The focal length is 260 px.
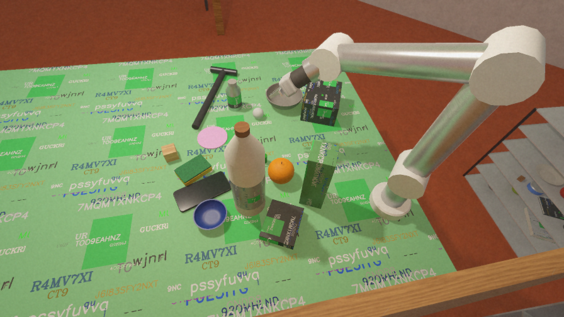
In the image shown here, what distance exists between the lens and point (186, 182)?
765 mm

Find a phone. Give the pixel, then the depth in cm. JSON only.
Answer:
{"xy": [201, 191], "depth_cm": 76.5}

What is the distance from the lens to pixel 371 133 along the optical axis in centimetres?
94.5

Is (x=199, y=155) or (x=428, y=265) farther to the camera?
(x=199, y=155)

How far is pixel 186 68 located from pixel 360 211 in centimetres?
90.5

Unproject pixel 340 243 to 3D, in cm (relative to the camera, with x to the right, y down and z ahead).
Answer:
(15.5, 22.5, 69.9)

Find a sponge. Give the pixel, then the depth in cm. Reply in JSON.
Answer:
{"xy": [193, 170], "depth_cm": 78.7}

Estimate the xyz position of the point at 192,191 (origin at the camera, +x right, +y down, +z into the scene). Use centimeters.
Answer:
(-25.7, 9.5, 76.3)

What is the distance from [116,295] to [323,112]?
769mm

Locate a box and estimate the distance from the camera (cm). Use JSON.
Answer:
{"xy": [318, 173], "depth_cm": 62.5}

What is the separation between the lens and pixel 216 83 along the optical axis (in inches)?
40.70

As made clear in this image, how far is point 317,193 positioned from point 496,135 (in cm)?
236.5

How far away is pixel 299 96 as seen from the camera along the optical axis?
39.57 inches

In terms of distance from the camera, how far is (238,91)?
0.923 metres

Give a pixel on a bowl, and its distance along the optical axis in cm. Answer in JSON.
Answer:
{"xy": [283, 99], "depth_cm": 103.0}

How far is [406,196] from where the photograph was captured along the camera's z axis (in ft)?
2.128

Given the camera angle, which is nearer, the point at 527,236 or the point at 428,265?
the point at 428,265

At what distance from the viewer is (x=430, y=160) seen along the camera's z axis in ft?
1.821

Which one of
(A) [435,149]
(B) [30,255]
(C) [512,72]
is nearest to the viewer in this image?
(C) [512,72]

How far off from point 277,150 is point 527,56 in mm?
640

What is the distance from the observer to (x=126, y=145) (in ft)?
2.833
